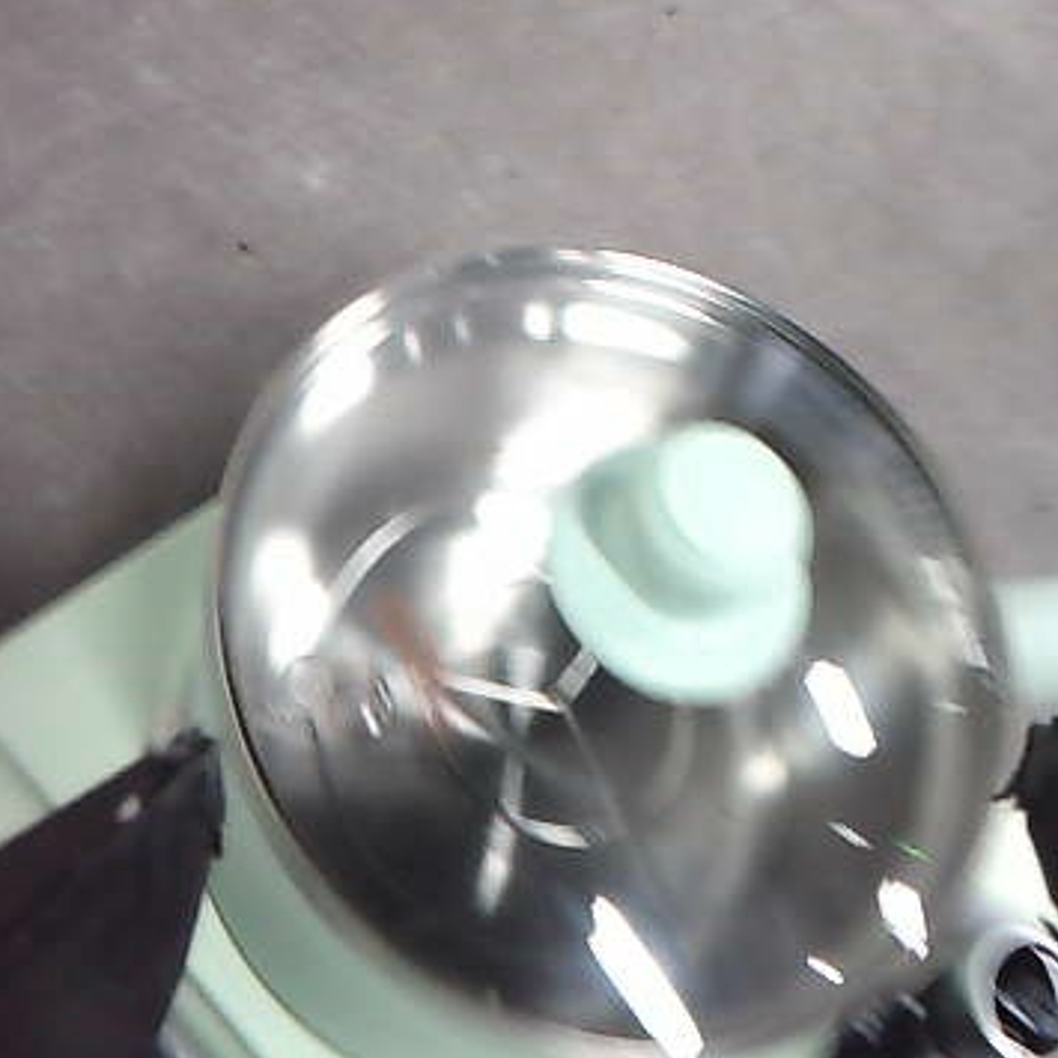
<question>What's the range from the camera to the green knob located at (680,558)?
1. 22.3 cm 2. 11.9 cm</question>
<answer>1</answer>
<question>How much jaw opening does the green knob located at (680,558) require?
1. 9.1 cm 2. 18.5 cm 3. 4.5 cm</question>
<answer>3</answer>
